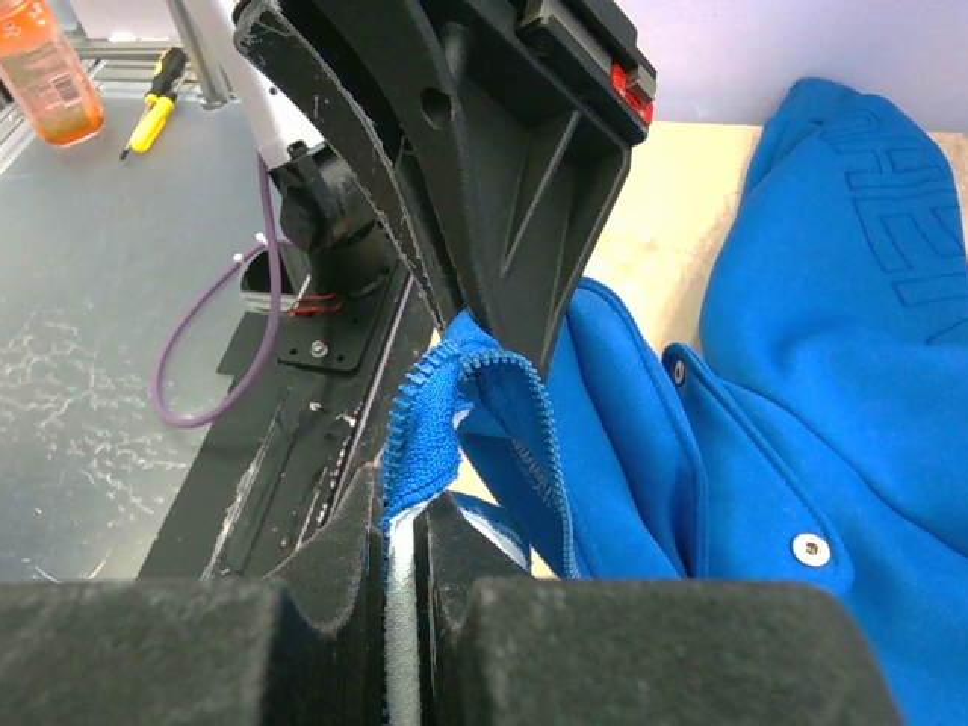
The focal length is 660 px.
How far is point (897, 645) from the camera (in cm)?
31.1
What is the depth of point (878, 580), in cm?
32.9
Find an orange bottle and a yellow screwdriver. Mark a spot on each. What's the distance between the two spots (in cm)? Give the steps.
Orange bottle: pixel (34, 52), depth ≈ 70.7 cm
Yellow screwdriver: pixel (147, 120), depth ≈ 78.4 cm
Offset in the image plane ≈ 10.5 cm
Depth offset = 78.4 - 70.7 = 7.7 cm
Straight-line distance = sqrt(offset in the image plane^2 + depth offset^2) = sqrt(10.5^2 + 7.7^2) = 13.0 cm
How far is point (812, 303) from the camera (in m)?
0.476
